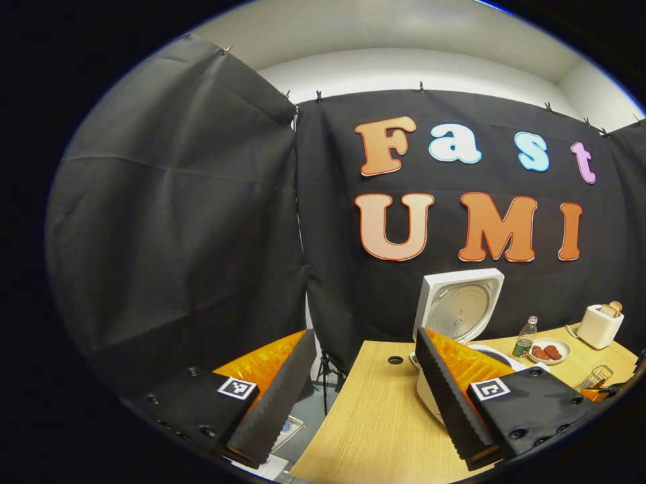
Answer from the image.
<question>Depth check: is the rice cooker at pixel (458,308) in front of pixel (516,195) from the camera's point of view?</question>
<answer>yes</answer>
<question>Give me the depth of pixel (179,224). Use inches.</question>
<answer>about 17.4 inches</answer>
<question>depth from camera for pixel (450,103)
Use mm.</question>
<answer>about 664 millimetres</answer>
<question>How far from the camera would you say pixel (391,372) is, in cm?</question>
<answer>about 56.6 centimetres</answer>
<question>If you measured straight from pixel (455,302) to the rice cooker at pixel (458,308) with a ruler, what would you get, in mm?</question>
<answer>about 28 millimetres</answer>
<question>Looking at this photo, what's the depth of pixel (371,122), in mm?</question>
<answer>about 841 millimetres</answer>
